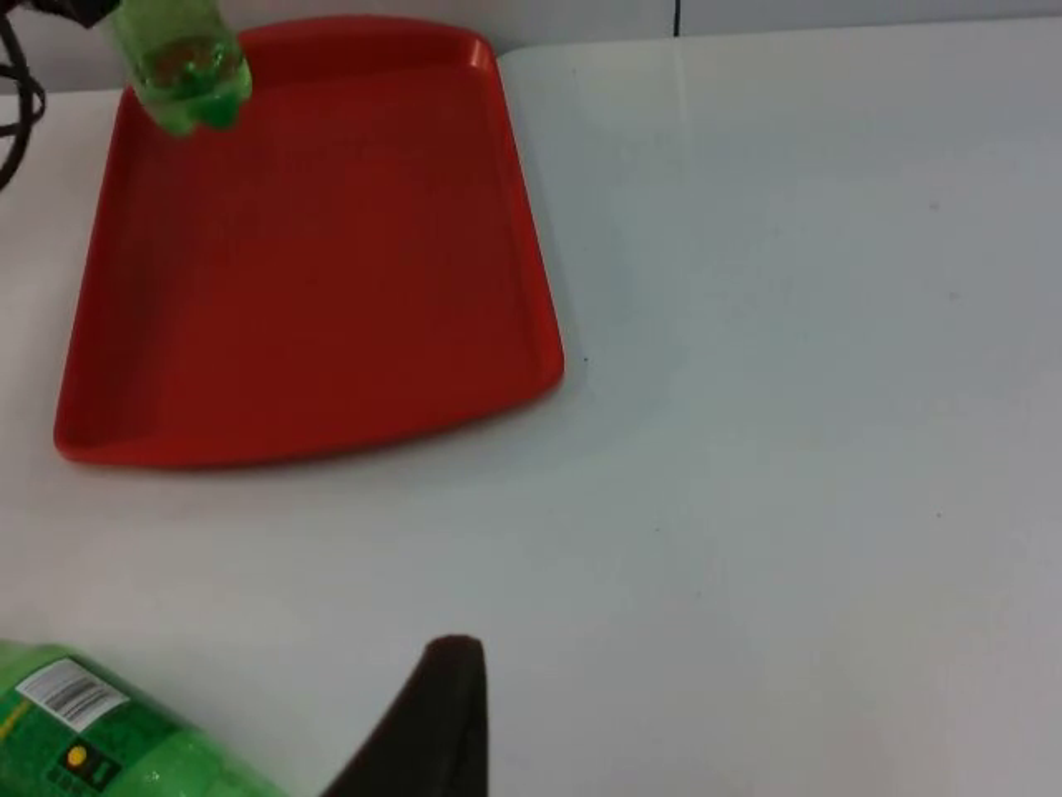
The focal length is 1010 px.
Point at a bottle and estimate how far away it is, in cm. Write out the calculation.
Pixel: (189, 73)
Endpoints: (132, 78), (237, 41)
Span in pixels = sqrt((237 - 132)^2 + (78 - 41)^2) = 111 px
Physical span: about 5.5 cm
Depth = focal length * physical span / span in pixels = 1010 * 5.5 / 111 = 50.0 cm
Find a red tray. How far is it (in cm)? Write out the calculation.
Pixel: (316, 278)
Endpoints: (86, 276), (526, 200)
Span in pixels = sqrt((526 - 86)^2 + (276 - 200)^2) = 447 px
Physical span: about 25.5 cm
Depth = focal length * physical span / span in pixels = 1010 * 25.5 / 447 = 57.6 cm
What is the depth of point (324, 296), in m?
0.57
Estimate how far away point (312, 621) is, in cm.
43.9
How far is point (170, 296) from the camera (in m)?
0.58
